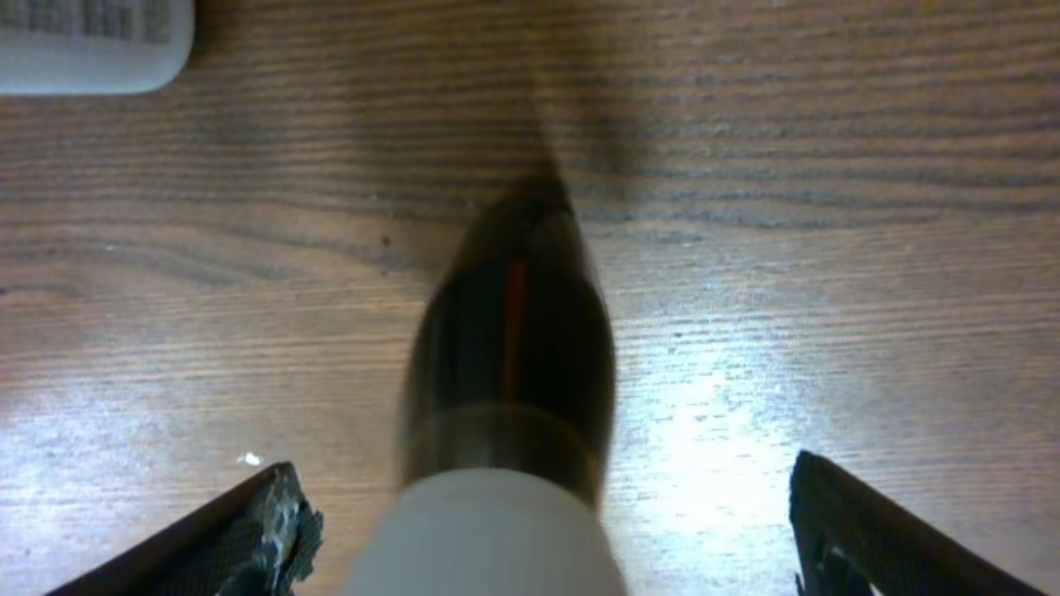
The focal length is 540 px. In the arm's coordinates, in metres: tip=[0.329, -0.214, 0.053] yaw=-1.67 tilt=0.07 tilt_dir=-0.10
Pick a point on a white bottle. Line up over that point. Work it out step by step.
White bottle: at (83, 47)
Spot straight below the gripper: (526, 342)
Offset right in the picture ≈ -0.078 m
Offset up in the picture ≈ 0.074 m
Picture right, in the arm's axes = (cos(yaw), sin(yaw)) = (cos(-1.67), sin(-1.67)) = (-0.099, -0.995)
Picture up, in the arm's axes = (-sin(yaw), cos(yaw)) = (0.995, -0.099)
Move = offset right * picture right + offset up * picture up = -0.078 * (-0.099, -0.995) + 0.074 * (0.995, -0.099) = (0.081, 0.070) m
Goal = tip + move = (0.329, -0.214) + (0.081, 0.070) = (0.410, -0.144) m
Length of the move = sqrt(0.081^2 + 0.070^2) = 0.107 m
Lined up already (within 0.02 m)? 0.107 >= 0.02, so no
